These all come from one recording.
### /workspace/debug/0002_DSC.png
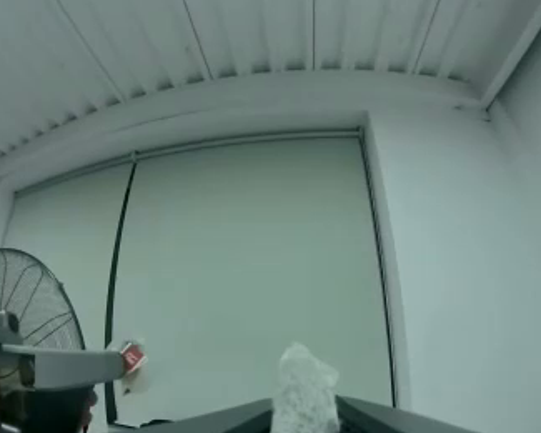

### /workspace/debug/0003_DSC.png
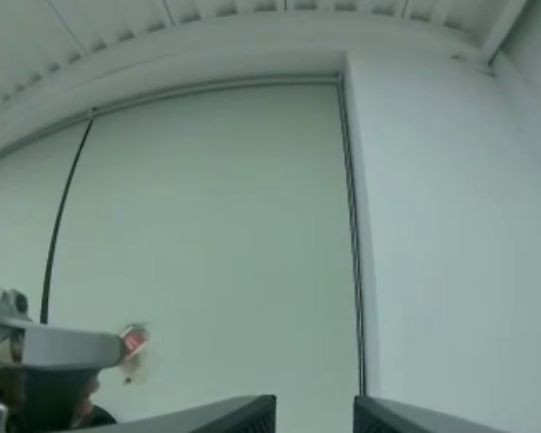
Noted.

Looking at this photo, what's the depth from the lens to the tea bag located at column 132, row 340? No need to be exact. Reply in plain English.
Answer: From the lens, the tea bag located at column 132, row 340 is about 18 cm away.
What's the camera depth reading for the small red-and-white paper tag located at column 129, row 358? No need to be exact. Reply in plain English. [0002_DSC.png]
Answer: In camera coordinates, the small red-and-white paper tag located at column 129, row 358 has a depth of 20 cm.
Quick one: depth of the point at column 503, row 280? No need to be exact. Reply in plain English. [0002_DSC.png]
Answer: The point at column 503, row 280 appears at a camera distance of 97 cm.
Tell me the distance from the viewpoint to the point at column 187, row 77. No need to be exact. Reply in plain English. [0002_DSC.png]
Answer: The depth of the point at column 187, row 77 is 182 cm.
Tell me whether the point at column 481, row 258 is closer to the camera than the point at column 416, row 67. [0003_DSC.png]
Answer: Yes.
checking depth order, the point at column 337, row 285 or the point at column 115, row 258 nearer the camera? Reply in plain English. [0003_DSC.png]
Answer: The point at column 337, row 285 and the point at column 115, row 258 differ in depth, and the closer of them is the point at column 337, row 285.
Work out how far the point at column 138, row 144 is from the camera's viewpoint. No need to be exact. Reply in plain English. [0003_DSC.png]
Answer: The point at column 138, row 144 is at a depth of 153 cm.
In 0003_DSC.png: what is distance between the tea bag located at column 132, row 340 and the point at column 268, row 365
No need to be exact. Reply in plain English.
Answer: The segment joining the tea bag located at column 132, row 340 and the point at column 268, row 365 has a length of 89 cm.
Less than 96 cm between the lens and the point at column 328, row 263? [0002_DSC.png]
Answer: No.
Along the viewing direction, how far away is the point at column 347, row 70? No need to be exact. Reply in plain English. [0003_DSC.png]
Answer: The depth at the point at column 347, row 70 is 136 cm.
